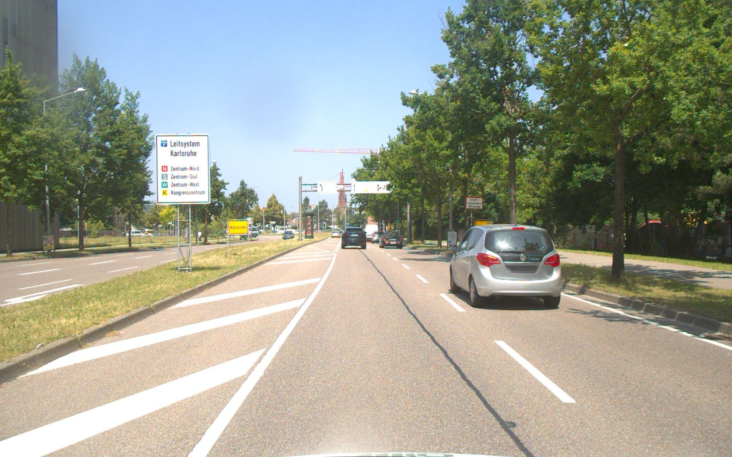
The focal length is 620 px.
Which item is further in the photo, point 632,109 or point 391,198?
point 391,198

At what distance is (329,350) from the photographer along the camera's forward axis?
24.7ft

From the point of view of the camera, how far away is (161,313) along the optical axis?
413 inches

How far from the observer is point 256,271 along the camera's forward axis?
66.7 ft

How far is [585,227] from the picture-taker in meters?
46.5

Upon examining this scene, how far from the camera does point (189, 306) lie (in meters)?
11.4

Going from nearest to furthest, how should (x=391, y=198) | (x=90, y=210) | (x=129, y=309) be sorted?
(x=129, y=309) < (x=90, y=210) < (x=391, y=198)

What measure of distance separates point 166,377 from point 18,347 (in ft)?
5.99

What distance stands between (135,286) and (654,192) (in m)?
28.2

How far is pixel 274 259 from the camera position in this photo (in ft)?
91.3

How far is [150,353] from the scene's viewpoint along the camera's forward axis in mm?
7274

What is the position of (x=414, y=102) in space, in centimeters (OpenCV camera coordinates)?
(181, -504, 2653)

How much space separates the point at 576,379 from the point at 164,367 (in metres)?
4.30

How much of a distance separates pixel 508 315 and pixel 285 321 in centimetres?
384

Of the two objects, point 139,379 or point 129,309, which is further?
point 129,309

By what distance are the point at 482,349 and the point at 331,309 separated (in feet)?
13.5

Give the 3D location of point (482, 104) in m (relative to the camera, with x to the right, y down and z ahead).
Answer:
(4.26, -4.45, 23.83)

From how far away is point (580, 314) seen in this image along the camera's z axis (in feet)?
35.5

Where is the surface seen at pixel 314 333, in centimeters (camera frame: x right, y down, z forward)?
(-82, 148, 884)

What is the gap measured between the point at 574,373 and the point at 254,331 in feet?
14.8

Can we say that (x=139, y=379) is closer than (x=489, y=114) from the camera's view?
Yes

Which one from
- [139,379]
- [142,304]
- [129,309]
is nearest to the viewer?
[139,379]

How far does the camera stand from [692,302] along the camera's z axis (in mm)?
11193
